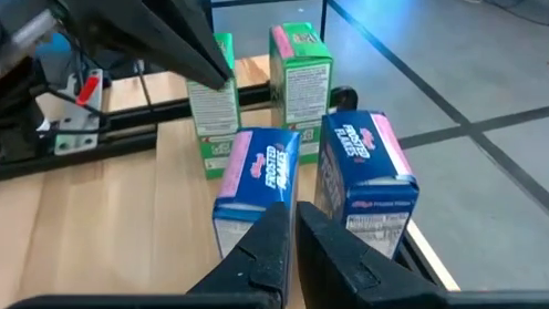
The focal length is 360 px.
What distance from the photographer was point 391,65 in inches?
86.30

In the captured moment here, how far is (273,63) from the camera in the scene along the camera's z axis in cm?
33.8

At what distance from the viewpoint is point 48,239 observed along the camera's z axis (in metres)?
0.368

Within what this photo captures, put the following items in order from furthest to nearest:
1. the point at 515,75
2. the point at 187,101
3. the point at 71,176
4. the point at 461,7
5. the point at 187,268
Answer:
the point at 461,7, the point at 515,75, the point at 187,101, the point at 71,176, the point at 187,268

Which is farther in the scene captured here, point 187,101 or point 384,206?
point 187,101

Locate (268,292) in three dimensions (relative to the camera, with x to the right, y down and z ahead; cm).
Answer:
(-0.1, 2.2, 5.8)

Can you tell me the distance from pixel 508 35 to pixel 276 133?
110.33 inches

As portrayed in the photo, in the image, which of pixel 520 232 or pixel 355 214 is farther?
pixel 520 232

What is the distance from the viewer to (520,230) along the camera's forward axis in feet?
4.450

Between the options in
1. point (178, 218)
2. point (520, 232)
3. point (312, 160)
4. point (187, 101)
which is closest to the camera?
point (178, 218)

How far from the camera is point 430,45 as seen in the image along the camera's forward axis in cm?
236.5

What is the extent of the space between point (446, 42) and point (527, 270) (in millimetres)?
1633

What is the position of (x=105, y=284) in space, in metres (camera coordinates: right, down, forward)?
(-0.159, 0.122, 0.332)

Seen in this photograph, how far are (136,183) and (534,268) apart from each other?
1.382m

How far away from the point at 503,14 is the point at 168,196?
3.094m

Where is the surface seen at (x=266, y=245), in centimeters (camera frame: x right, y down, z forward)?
(-0.2, 1.9, 7.6)

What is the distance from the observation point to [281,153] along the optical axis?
8.46 inches

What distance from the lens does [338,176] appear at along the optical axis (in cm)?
22.1

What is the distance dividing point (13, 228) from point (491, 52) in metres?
2.614

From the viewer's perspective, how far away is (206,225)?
327 mm

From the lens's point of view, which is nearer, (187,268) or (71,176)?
(187,268)

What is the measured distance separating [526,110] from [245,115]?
76.32 inches

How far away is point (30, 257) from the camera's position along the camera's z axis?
353 mm
